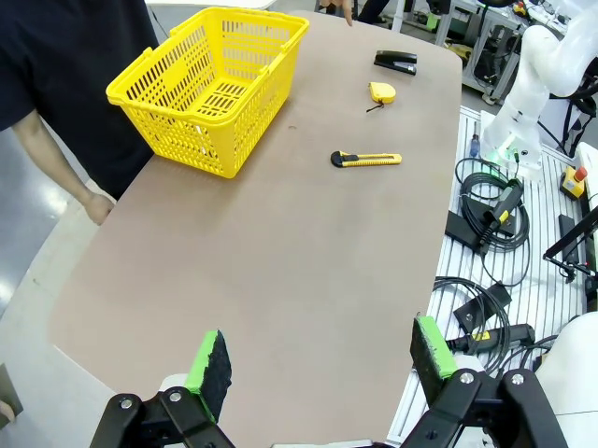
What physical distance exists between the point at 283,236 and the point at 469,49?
260.0 cm

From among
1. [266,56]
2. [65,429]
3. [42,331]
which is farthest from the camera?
[42,331]

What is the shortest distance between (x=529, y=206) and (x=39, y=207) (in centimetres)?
240.7

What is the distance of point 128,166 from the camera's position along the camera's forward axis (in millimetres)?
798

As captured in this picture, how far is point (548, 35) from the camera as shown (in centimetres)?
56.0

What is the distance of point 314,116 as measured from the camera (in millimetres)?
721

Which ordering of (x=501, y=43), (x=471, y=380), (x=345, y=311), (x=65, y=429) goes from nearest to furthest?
(x=471, y=380) < (x=345, y=311) < (x=65, y=429) < (x=501, y=43)

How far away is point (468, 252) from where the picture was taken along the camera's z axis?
2.392 ft

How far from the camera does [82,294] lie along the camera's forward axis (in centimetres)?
50.5

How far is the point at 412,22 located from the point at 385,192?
120.19 inches

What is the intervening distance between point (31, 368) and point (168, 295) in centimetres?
136.9

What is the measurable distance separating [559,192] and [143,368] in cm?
116.9

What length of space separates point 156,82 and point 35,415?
1568 millimetres

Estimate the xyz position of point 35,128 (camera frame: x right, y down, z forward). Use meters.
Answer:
(-0.586, -0.219, 0.570)

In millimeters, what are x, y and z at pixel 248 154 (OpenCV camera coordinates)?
(-94, -137, 630)

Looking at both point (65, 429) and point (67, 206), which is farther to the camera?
point (67, 206)

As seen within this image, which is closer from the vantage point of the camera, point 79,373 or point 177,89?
point 177,89

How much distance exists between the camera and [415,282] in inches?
21.20

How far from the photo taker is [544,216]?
0.785m

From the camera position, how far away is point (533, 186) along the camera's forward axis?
835 mm

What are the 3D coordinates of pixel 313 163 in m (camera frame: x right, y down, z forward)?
(0.031, -0.123, 0.653)

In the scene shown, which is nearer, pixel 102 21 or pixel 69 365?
pixel 102 21

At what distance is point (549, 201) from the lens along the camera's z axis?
0.812 meters
